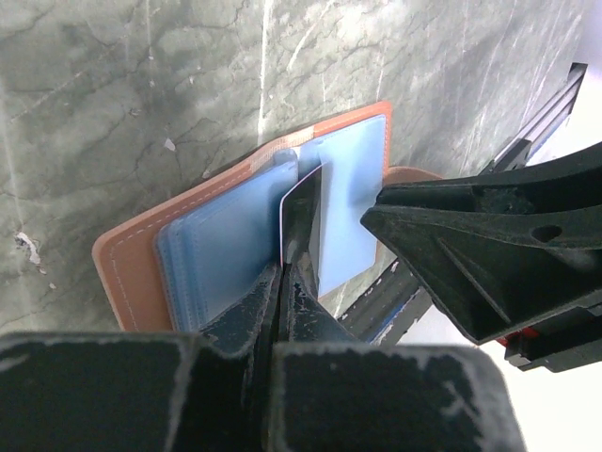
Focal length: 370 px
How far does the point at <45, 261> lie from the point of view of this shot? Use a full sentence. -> The distance from the camera to the point at <45, 261> is 10.3 cm.
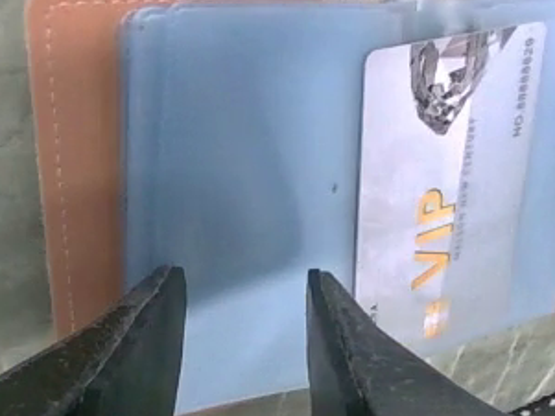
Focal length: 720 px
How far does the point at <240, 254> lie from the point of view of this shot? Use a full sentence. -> The distance from the camera to the point at <240, 254> is 16.2 cm.
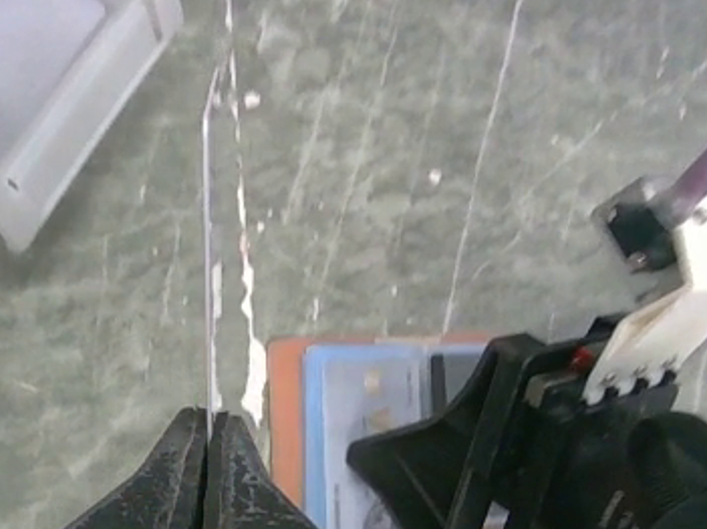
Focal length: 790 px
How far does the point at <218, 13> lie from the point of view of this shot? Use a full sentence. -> The distance from the camera to the point at <218, 13> is 37.2 cm.
